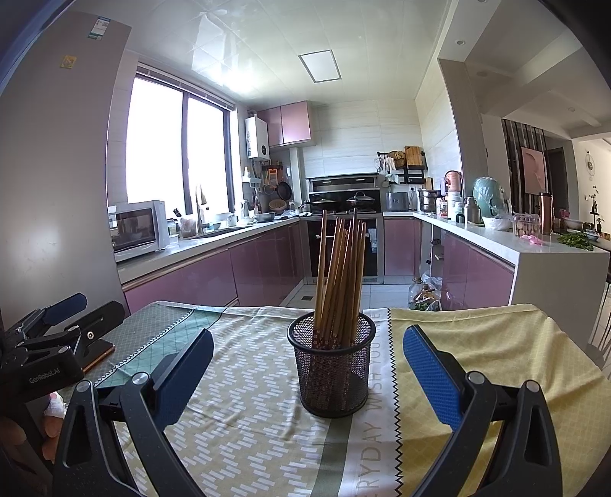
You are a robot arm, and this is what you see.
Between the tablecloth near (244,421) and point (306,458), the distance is 3.4 in.
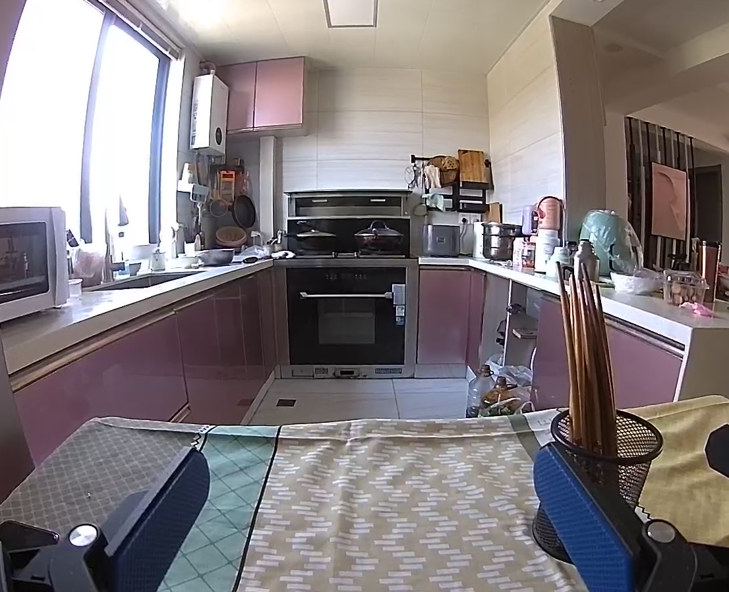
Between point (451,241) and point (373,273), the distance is 22.7 in.
